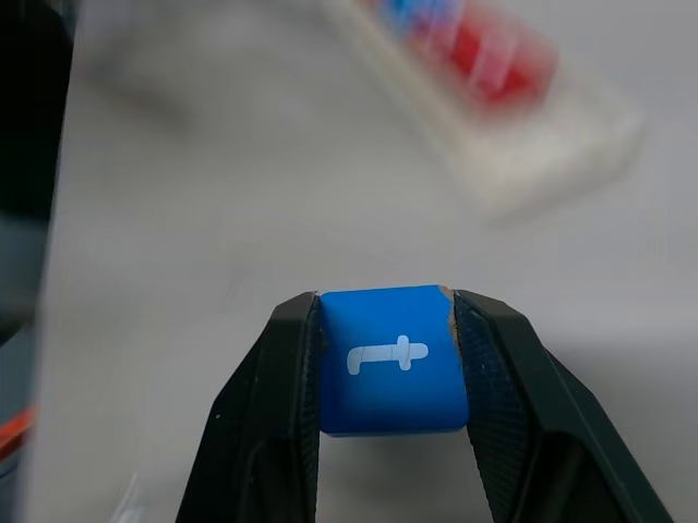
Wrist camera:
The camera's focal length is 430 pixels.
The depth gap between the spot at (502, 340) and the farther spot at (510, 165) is 6.7 cm.
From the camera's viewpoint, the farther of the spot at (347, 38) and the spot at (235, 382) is the spot at (347, 38).
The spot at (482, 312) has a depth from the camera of 8.1 cm.
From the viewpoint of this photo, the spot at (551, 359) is 6.8 cm away.
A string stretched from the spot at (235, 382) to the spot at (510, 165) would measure 11.3 cm.
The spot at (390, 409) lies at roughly 8.2 cm from the camera.
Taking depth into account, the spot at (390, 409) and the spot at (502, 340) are 2.5 cm apart.
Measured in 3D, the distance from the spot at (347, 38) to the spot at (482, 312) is 15.5 cm.
